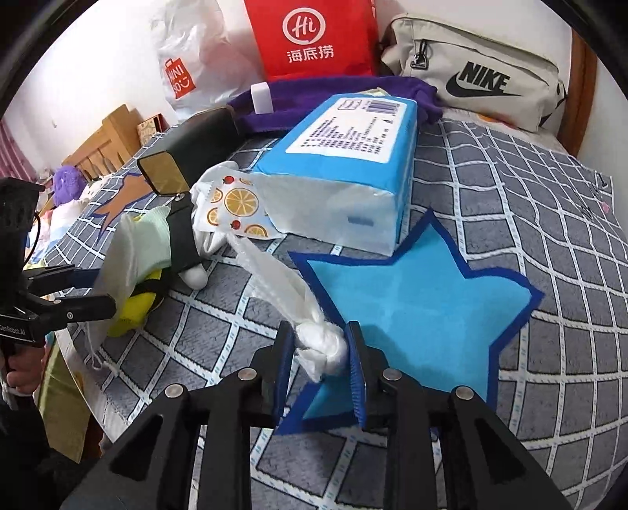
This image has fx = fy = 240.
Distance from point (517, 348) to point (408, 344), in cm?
Best guess: 6.6 centimetres.
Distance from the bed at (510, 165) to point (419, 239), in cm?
Best guess: 18.8 centimetres.
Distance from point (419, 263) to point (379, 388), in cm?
Best guess: 9.2 centimetres.
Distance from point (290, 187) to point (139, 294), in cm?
Best guess: 13.3 centimetres.
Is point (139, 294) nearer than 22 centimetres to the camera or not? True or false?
true
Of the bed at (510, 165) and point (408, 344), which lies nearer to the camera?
It looks like point (408, 344) is nearer.
